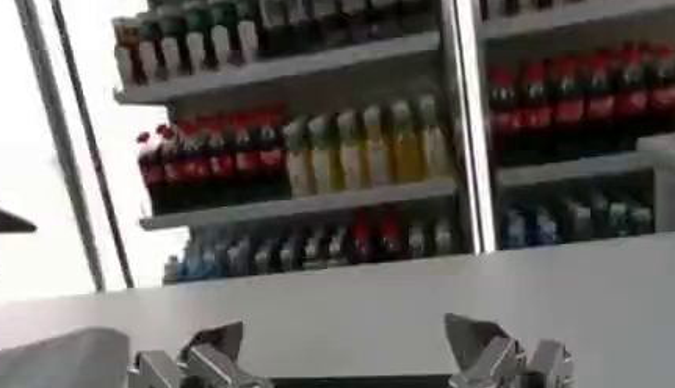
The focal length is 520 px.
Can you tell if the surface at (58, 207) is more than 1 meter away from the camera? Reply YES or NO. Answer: YES.
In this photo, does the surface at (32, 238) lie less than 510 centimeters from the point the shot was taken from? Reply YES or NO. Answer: YES.
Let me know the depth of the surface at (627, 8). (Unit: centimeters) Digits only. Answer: 120.1
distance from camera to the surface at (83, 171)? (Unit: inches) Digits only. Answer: 86.7
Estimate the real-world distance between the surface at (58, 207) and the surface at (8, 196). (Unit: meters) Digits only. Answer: 0.254
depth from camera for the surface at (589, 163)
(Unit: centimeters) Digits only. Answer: 123.9
